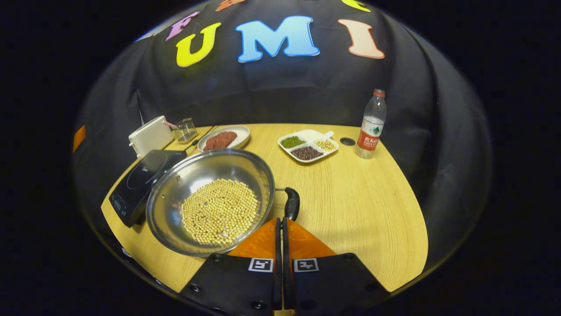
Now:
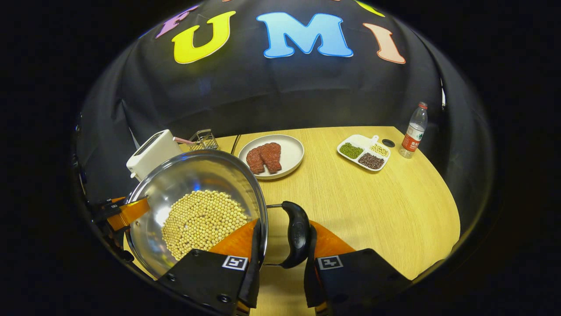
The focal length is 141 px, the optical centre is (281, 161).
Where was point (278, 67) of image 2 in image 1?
[249, 69]
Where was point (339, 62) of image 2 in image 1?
[305, 61]
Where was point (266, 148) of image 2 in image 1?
[223, 135]
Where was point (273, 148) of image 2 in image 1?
[229, 135]
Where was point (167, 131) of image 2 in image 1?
[162, 116]
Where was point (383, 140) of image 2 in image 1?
[342, 138]
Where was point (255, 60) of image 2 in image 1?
[232, 64]
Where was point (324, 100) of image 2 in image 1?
[288, 98]
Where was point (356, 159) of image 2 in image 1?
[290, 150]
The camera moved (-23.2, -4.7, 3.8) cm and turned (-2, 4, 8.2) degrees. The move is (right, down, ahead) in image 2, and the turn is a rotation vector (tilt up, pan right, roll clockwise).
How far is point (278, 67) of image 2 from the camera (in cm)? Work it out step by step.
Match in image 1: (249, 69)
Lens distortion: too large to triangulate
Depth ≈ 43.1 cm
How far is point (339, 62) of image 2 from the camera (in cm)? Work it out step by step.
Match in image 1: (305, 61)
Lens distortion: too large to triangulate
Depth ≈ 38.8 cm
